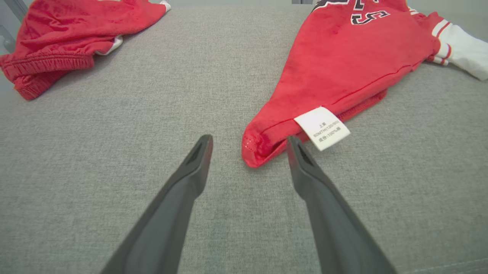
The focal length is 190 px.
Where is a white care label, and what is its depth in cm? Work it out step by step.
Location: (322, 127)
Opposite edges: (310, 110), (336, 143)
Apparent size = sqrt((336 - 310)^2 + (143 - 110)^2) = 42 px
True size ≈ 3.2 cm
Depth = focal length * true size / apparent size = 190 * 3.2 / 42 = 14.5 cm
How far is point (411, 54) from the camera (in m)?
0.189
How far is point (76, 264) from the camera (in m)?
0.116
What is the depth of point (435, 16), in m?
0.282
